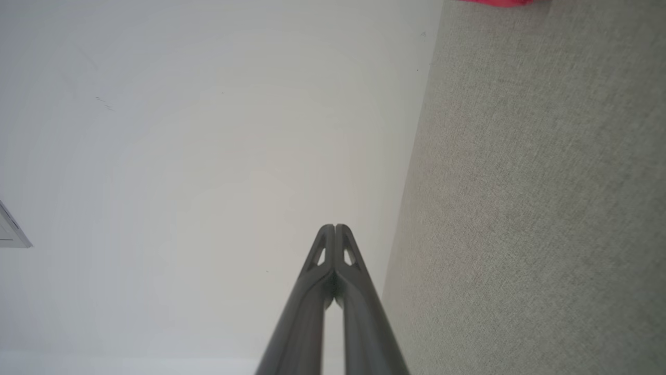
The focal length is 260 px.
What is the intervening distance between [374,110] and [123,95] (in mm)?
505

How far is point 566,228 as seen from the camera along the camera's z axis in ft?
0.421

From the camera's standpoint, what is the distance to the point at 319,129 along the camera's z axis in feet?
1.956

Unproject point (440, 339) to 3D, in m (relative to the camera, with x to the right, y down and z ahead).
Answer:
(0.107, 0.132, 0.250)

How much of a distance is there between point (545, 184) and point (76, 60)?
0.710 meters

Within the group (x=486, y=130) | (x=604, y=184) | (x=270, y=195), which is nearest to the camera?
(x=604, y=184)

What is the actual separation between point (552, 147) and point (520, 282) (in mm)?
82

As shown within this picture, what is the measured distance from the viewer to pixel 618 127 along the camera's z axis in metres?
0.105

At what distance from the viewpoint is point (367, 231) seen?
0.710 metres

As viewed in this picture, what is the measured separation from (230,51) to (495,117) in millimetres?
508

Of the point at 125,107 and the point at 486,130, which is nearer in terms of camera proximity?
the point at 486,130

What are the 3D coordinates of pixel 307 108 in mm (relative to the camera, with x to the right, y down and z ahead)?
(-56, -221, 576)

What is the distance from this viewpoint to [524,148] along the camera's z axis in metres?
0.154

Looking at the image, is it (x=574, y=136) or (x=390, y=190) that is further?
(x=390, y=190)

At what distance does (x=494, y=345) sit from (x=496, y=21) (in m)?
0.233

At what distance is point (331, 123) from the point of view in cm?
59.1

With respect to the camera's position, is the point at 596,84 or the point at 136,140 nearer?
the point at 596,84

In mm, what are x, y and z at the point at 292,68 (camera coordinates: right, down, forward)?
(-85, -292, 540)

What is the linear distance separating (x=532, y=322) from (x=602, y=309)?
1.66 inches

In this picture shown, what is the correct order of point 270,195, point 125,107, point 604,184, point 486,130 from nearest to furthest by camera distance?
point 604,184 → point 486,130 → point 125,107 → point 270,195

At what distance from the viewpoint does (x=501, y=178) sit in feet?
0.566

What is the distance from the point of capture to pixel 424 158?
30.6 cm

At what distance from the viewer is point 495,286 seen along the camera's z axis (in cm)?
17.7
